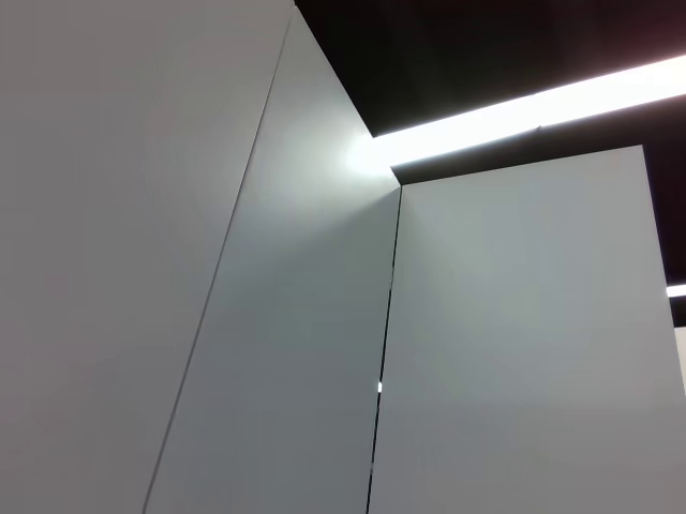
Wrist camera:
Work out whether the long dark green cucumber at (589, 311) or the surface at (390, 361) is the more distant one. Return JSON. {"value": null}
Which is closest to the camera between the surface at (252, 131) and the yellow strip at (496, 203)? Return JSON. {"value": null}
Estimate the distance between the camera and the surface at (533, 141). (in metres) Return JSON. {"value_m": 3.22}
